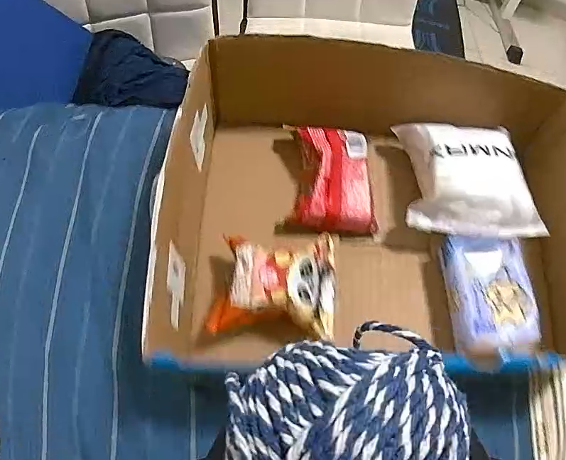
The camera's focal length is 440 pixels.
| viewer distance to point (261, 454) (inches) | 3 |
| camera-to-point (311, 213) distance (inches) | 14 |
| less depth (point (103, 358) vs point (82, 195)) | point (103, 358) |
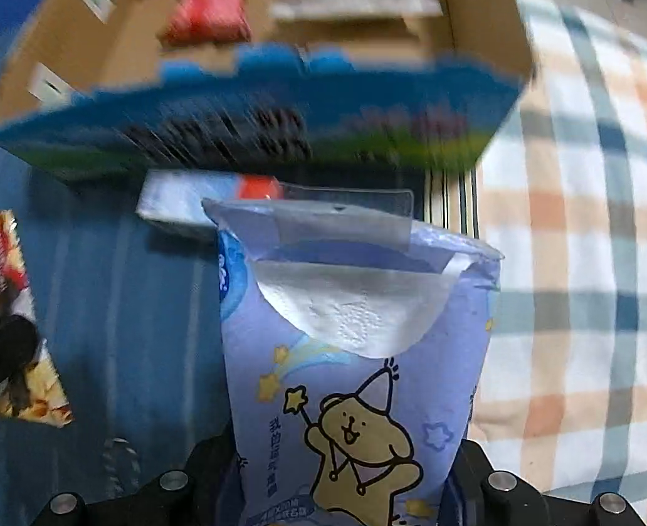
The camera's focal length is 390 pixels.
| viewer distance to point (68, 168) (inches) | 11 |
| camera-to-point (105, 199) distance (inches) | 11 |
| less depth (point (185, 271) vs point (347, 121)) | point (347, 121) |
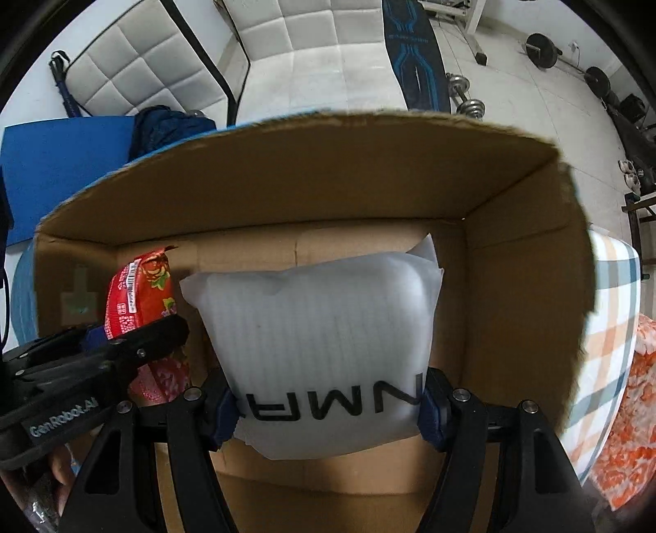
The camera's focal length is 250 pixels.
| viewer distance to point (402, 217) (inches) | 6 |
| camera-to-point (324, 427) distance (inches) | 3 |
| less depth (point (258, 215) vs point (280, 338)) | point (280, 338) |
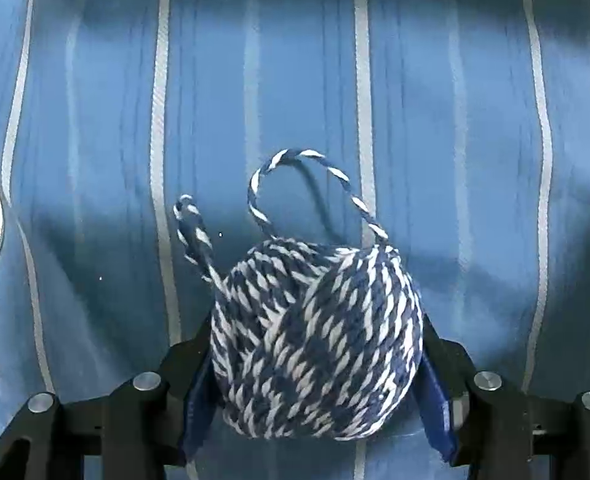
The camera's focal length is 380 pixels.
| viewer distance to point (148, 424) (inches) | 3 |
| camera-to-point (470, 77) distance (inches) | 4 |
| less depth (point (414, 132) vs point (232, 303)) | point (232, 303) |
